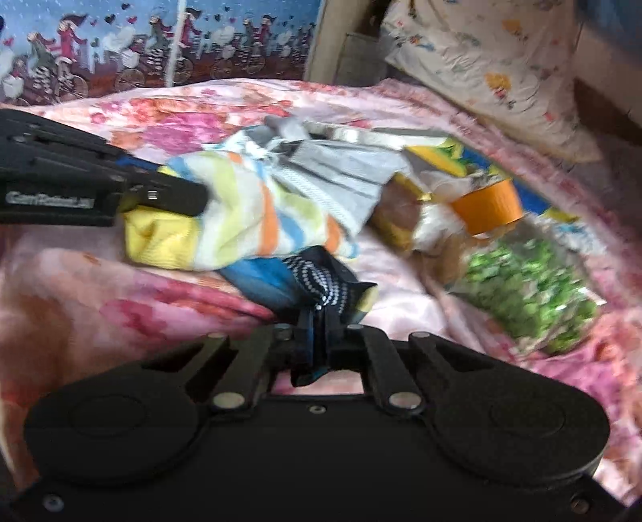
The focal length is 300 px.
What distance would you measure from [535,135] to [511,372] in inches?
51.69

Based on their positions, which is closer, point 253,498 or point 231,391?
point 253,498

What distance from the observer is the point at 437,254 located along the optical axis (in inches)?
10.67

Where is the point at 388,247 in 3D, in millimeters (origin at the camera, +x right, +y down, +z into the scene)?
(62, -16, 289)

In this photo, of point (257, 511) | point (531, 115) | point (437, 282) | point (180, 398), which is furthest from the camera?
point (531, 115)

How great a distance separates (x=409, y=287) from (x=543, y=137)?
1.201 meters

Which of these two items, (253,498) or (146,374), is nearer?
(253,498)

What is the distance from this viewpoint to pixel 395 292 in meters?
0.238

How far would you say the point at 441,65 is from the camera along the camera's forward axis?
1.132m

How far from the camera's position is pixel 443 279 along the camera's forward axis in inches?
9.98

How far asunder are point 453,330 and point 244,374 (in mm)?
188

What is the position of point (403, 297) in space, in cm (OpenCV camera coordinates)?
(6.3, 2.7, 23.3)

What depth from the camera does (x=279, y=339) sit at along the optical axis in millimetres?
101

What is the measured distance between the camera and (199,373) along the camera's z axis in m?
0.068

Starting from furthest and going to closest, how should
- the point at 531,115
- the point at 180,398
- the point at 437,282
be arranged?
the point at 531,115, the point at 437,282, the point at 180,398

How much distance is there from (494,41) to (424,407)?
69.72 inches

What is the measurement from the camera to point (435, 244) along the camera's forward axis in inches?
10.60

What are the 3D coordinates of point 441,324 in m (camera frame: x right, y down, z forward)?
(0.091, 0.047, 0.220)

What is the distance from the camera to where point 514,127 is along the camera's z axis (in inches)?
37.46

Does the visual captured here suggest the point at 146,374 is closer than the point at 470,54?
Yes

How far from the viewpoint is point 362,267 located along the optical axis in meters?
0.251

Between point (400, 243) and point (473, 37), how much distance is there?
158.1 centimetres

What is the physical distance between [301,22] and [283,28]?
0.149 metres
